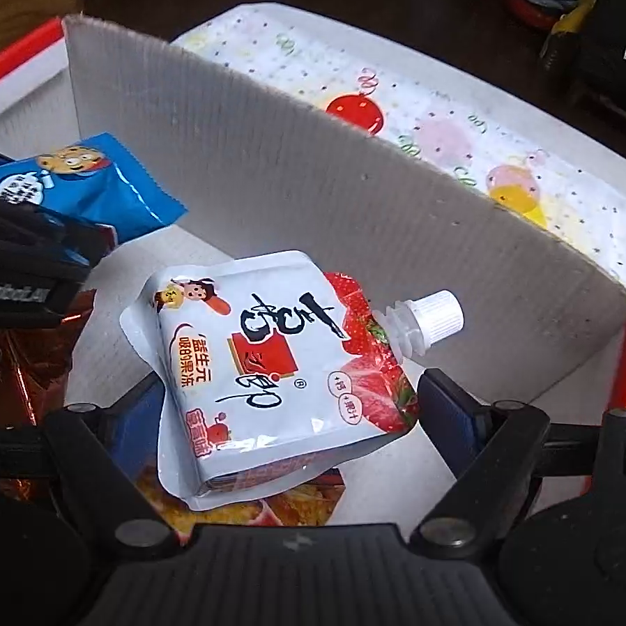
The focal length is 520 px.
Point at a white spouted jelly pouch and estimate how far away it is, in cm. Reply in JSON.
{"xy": [275, 363], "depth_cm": 13.2}
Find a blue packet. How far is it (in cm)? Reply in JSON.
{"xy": [93, 180], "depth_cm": 17.2}
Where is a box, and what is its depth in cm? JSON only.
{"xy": [268, 174], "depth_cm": 21.6}
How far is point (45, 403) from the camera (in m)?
0.174
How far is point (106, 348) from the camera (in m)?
0.233
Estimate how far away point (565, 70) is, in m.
1.653
